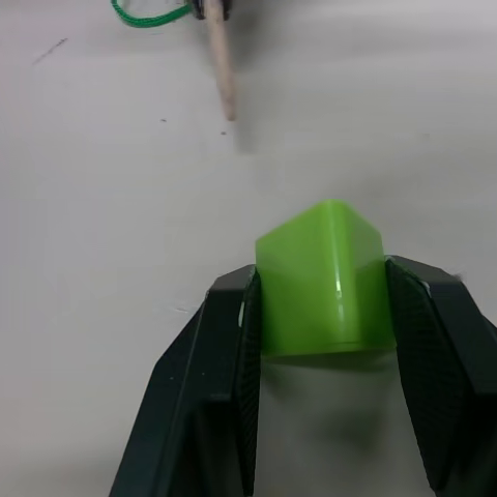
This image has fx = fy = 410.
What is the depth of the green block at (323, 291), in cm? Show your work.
Real size ≈ 3.0 cm
Edge pixels: (318, 204), (328, 352)
Size in pixels = √((328 − 318)² + (352 − 204)²) = 148 px
Depth = focal length × real size / size in pixels = 410 × 3.0 / 148 = 8.3 cm
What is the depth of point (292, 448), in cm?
8.5
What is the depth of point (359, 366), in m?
0.093
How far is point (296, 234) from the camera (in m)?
0.085
